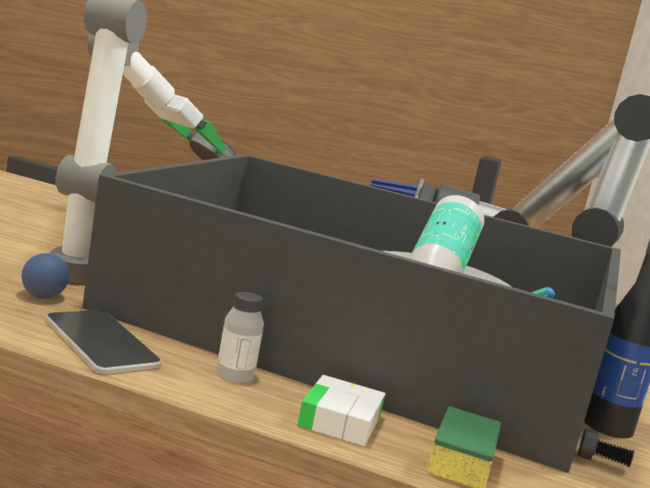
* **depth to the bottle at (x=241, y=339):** 89.1 centimetres
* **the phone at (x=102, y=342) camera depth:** 91.9 centimetres
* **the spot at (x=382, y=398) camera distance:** 86.9 centimetres
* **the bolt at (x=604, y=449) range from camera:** 87.6 centimetres
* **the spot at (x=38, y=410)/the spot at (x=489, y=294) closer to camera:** The spot at (x=489, y=294)
